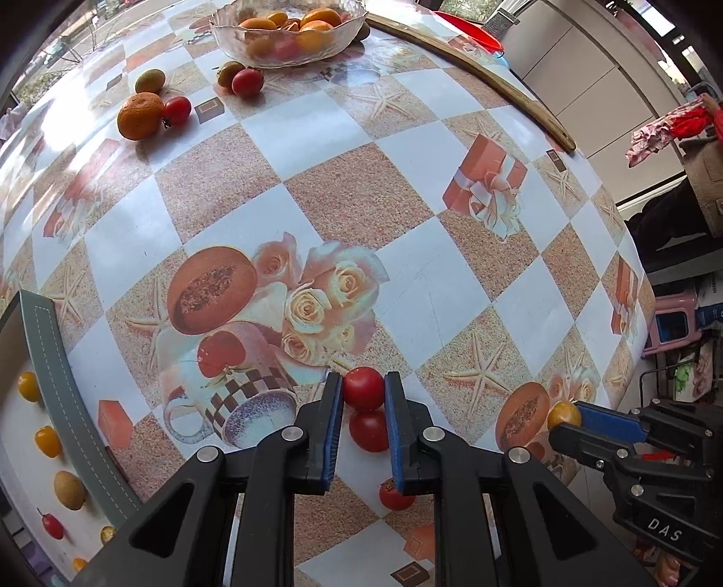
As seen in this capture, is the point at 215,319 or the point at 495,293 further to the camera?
the point at 495,293

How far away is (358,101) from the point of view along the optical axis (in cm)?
16.0

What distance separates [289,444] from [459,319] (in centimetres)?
11.5

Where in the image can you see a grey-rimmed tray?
(49,361)

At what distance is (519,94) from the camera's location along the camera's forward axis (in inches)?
7.61

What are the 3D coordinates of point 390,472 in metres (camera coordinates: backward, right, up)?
(-0.133, 0.014, -0.089)

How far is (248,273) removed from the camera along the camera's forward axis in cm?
13.2

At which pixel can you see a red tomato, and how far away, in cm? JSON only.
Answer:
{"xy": [362, 388], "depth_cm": 11.7}

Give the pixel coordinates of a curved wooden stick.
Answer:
[490,78]

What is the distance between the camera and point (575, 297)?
0.587 ft

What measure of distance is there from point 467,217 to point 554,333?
0.343 feet

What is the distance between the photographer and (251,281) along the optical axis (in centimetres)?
13.2

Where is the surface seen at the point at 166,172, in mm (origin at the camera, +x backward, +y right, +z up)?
(-126, -124, 85)

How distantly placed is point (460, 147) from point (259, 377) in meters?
0.20

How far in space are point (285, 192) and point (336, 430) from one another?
12.3 cm

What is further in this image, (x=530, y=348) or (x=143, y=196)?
(x=530, y=348)

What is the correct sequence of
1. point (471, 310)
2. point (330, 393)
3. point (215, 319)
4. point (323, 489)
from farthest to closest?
point (471, 310), point (215, 319), point (330, 393), point (323, 489)

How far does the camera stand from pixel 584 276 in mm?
185

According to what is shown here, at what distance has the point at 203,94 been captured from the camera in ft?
0.45

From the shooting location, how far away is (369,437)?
0.386 feet
